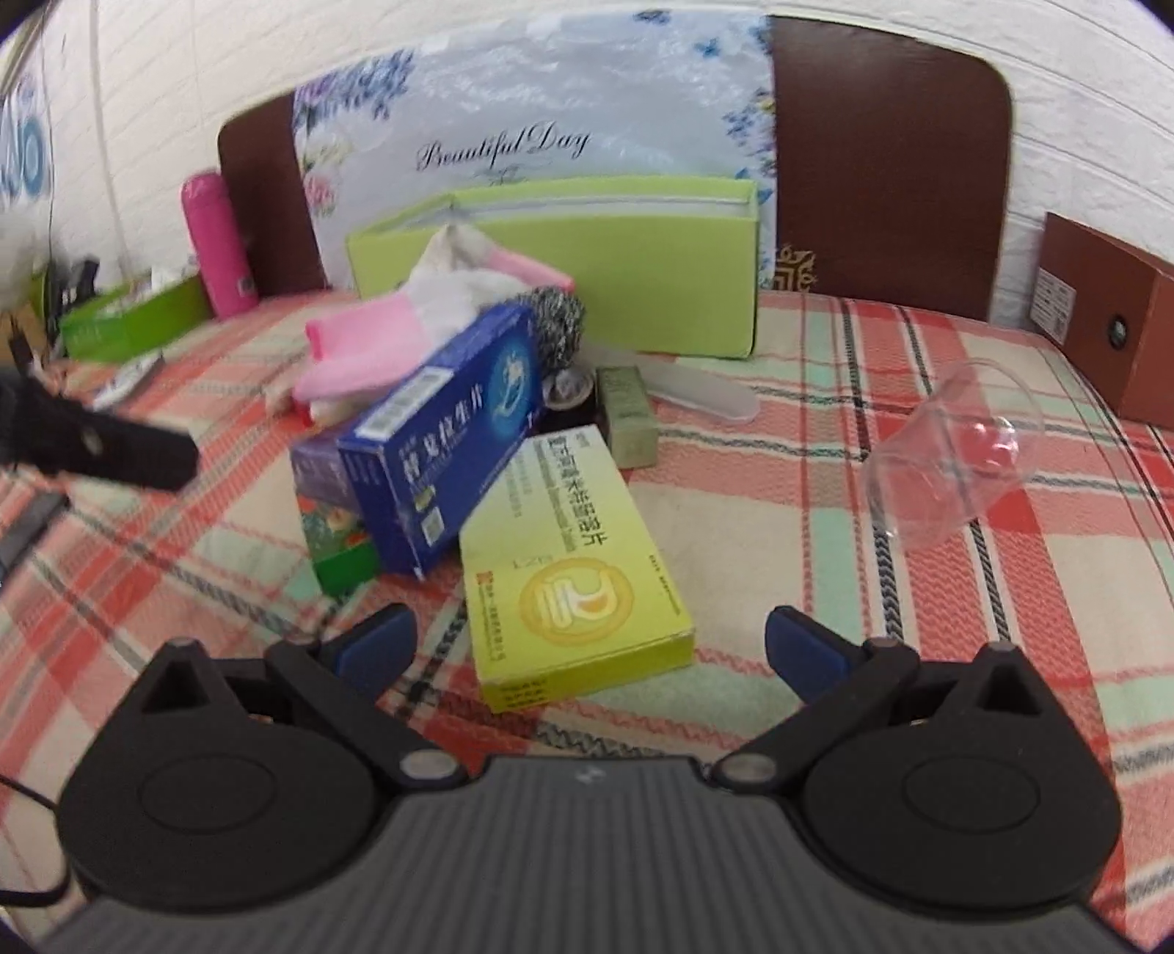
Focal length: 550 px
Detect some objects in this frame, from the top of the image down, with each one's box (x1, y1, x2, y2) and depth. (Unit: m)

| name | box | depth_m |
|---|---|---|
| pink bottle | [181, 170, 259, 319] | 0.536 |
| light green box | [347, 176, 759, 357] | 0.293 |
| blue medicine box | [338, 303, 542, 578] | 0.165 |
| small green box | [597, 367, 659, 469] | 0.237 |
| purple box | [289, 420, 360, 514] | 0.177 |
| small green box | [297, 495, 380, 597] | 0.193 |

